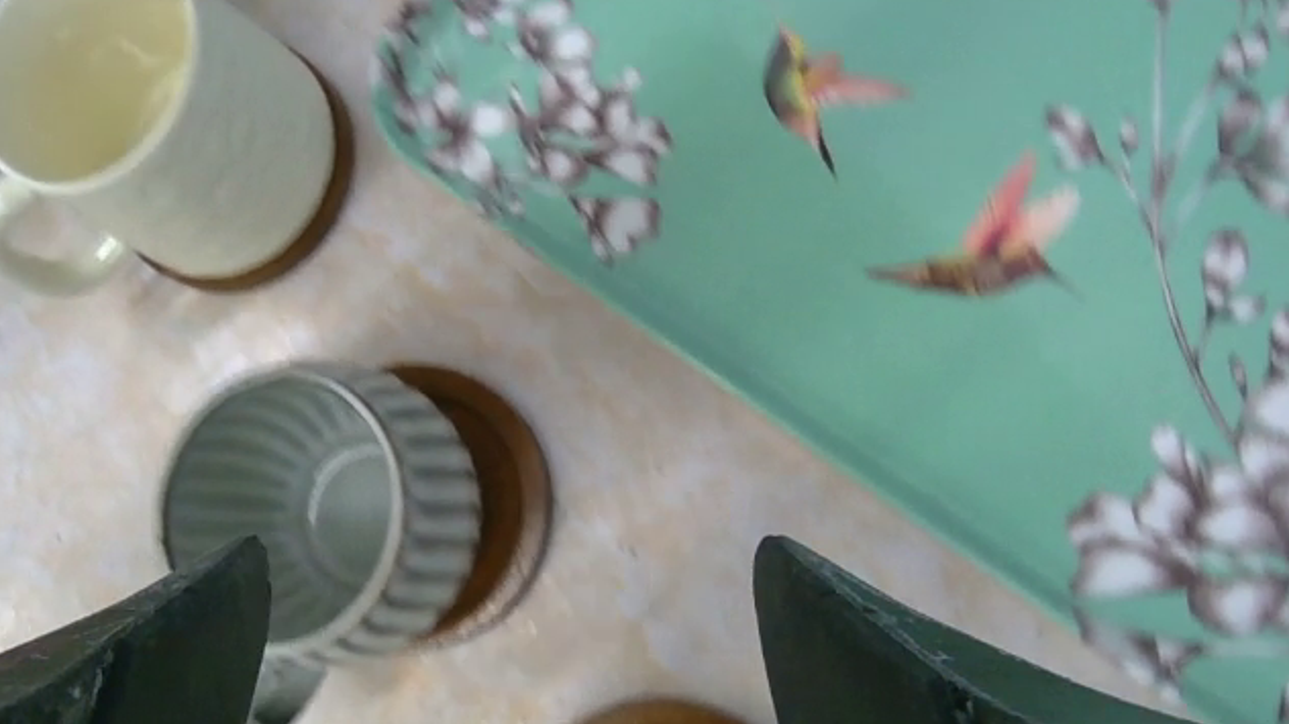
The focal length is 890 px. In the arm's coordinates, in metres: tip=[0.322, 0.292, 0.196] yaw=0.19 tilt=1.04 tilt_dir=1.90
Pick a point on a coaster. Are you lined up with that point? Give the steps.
Coaster: at (500, 441)
Where the gripper would land, going straight down: (626, 563)
Offset right in the picture ≈ -0.046 m
Offset up in the picture ≈ 0.045 m
Picture right, in the arm's axes = (cos(yaw), sin(yaw)) = (cos(0.19), sin(0.19)) = (0.982, 0.189)
Picture up, in the arm's axes = (-sin(yaw), cos(yaw)) = (-0.189, 0.982)
Move = offset right * picture right + offset up * picture up = -0.046 * (0.982, 0.189) + 0.045 * (-0.189, 0.982) = (-0.054, 0.035) m
New position = tip + move = (0.322, 0.292) + (-0.054, 0.035) = (0.268, 0.327) m
Length of the move = sqrt((-0.054)^2 + 0.035^2) = 0.064 m
Lined up (within 0.02 m)? 0.064 >= 0.02, so no
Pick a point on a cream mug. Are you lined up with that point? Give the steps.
Cream mug: at (117, 84)
Where the gripper would land, going straight down: (626, 563)
Offset right in the picture ≈ -0.185 m
Offset up in the picture ≈ 0.176 m
Picture right, in the arm's axes = (cos(yaw), sin(yaw)) = (cos(0.19), sin(0.19)) = (0.982, 0.189)
Picture up, in the arm's axes = (-sin(yaw), cos(yaw)) = (-0.189, 0.982)
Move = offset right * picture right + offset up * picture up = -0.185 * (0.982, 0.189) + 0.176 * (-0.189, 0.982) = (-0.215, 0.138) m
New position = tip + move = (0.322, 0.292) + (-0.215, 0.138) = (0.107, 0.430) m
Length of the move = sqrt((-0.215)^2 + 0.138^2) = 0.255 m
Lined up (within 0.02 m)? 0.255 >= 0.02, so no
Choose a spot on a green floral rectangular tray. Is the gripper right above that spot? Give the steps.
Green floral rectangular tray: at (969, 180)
Where the gripper would land, going straight down: (626, 563)
Offset right in the picture ≈ 0.122 m
Offset up in the picture ≈ 0.133 m
Picture right, in the arm's axes = (cos(yaw), sin(yaw)) = (cos(0.19), sin(0.19)) = (0.982, 0.189)
Picture up, in the arm's axes = (-sin(yaw), cos(yaw)) = (-0.189, 0.982)
Move = offset right * picture right + offset up * picture up = 0.122 * (0.982, 0.189) + 0.133 * (-0.189, 0.982) = (0.095, 0.154) m
New position = tip + move = (0.322, 0.292) + (0.095, 0.154) = (0.417, 0.446) m
Length of the move = sqrt(0.095^2 + 0.154^2) = 0.181 m
Lined up (within 0.02 m)? 0.181 >= 0.02, so no
